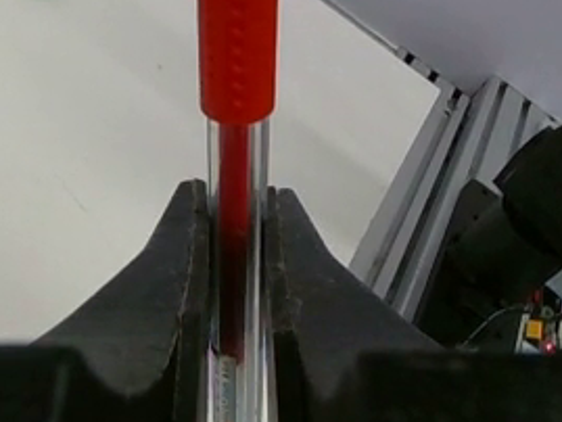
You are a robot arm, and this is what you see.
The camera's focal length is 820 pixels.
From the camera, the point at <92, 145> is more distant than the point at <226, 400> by 0.36 m.
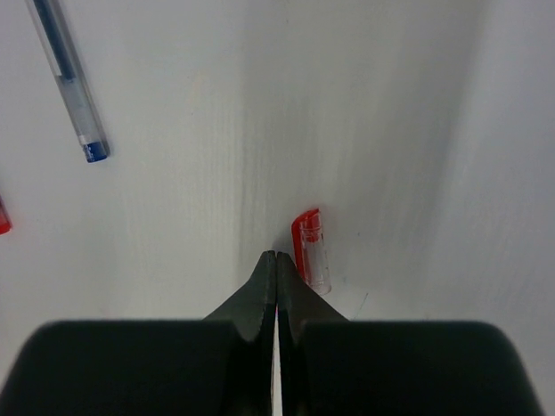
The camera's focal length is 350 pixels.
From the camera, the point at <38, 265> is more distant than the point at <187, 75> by 0.06 m.
